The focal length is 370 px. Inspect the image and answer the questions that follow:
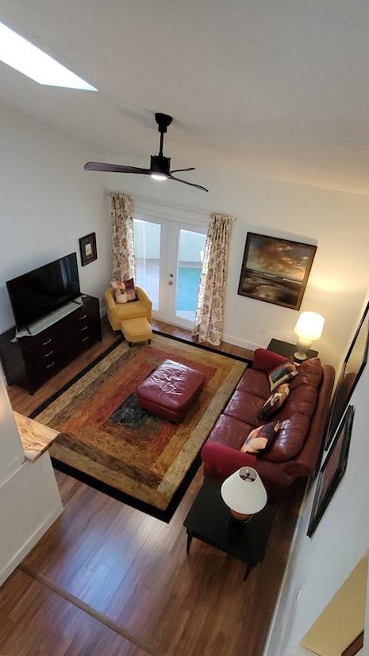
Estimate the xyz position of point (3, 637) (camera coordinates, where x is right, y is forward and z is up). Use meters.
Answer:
(-1.35, 2.62, -2.33)

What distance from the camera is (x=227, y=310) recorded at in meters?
5.82

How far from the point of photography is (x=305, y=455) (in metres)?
3.16

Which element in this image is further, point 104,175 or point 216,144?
point 104,175

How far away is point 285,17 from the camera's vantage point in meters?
1.22

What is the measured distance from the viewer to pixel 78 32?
185 centimetres

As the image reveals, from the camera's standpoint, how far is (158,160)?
10.1ft

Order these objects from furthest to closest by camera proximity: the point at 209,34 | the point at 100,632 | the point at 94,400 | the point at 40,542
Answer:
the point at 94,400 > the point at 40,542 > the point at 100,632 > the point at 209,34

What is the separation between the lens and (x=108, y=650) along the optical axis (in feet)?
8.52

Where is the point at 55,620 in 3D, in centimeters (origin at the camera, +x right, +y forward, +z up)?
(-100, 271, -228)

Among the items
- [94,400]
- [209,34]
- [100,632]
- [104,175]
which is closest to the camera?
[209,34]

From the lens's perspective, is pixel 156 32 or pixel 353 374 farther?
pixel 353 374

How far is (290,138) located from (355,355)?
78.2 inches

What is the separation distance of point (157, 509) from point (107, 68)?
3.55 m

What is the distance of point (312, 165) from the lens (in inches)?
125

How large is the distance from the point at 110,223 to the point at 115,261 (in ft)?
1.98

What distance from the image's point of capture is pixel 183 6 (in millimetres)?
1345

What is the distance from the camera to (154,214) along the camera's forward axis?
569cm

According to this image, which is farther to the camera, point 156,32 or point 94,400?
point 94,400

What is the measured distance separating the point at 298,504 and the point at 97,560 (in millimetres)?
2013

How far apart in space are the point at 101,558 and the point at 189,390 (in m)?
1.99

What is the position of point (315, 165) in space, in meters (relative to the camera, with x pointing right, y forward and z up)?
(1.09, 3.13, 1.34)

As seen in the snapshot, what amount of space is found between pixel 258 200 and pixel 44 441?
3.82 m
